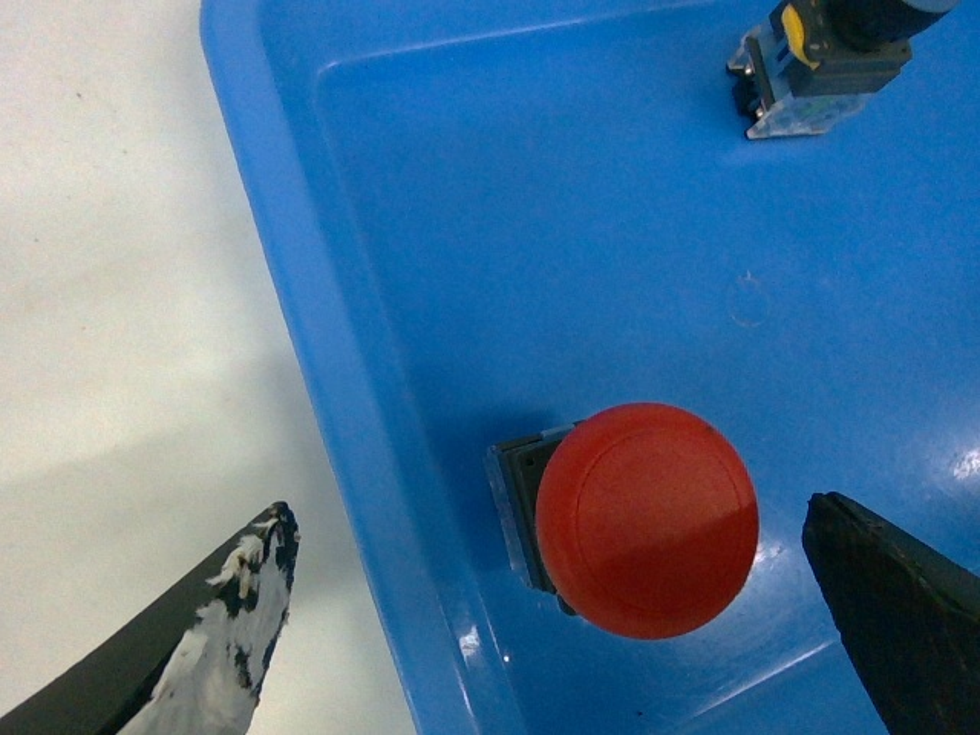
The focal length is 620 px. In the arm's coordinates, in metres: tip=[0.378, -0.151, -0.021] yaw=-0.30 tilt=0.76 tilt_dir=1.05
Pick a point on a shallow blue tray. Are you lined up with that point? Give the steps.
Shallow blue tray: pixel (273, 231)
Where the gripper would land if it went straight down: (558, 527)
Offset right in the image ≈ -0.053 m
Offset up in the image ≈ 0.067 m
Image right, in the arm's axes = (cos(yaw), sin(yaw)) = (cos(-0.30), sin(-0.30)) = (0.955, -0.296)
Image up, in the arm's axes = (-sin(yaw), cos(yaw)) = (0.296, 0.955)
Move = offset right · image right + offset up · image up = -0.053 · (0.955, -0.296) + 0.067 · (0.296, 0.955) = (-0.031, 0.080) m
New position = tip + move = (0.378, -0.151) + (-0.031, 0.080) = (0.347, -0.071) m
Length of the move = √((-0.031)² + 0.080²) = 0.086 m
Lined up (within 0.02 m)? 0.086 ≥ 0.02, so no
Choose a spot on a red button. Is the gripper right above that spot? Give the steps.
Red button: pixel (646, 518)
Where the gripper would land if it went straight down: (558, 527)
Offset right in the image ≈ 0.013 m
Offset up in the image ≈ 0.001 m
Image right, in the arm's axes = (cos(yaw), sin(yaw)) = (cos(-0.30), sin(-0.30)) = (0.955, -0.296)
Image up, in the arm's axes = (-sin(yaw), cos(yaw)) = (0.296, 0.955)
Move = offset right · image right + offset up · image up = 0.013 · (0.955, -0.296) + 0.001 · (0.296, 0.955) = (0.013, -0.003) m
New position = tip + move = (0.378, -0.151) + (0.013, -0.003) = (0.391, -0.154) m
Length of the move = √(0.013² + (-0.003)²) = 0.013 m
Lined up (within 0.02 m)? 0.013 < 0.02, so yes
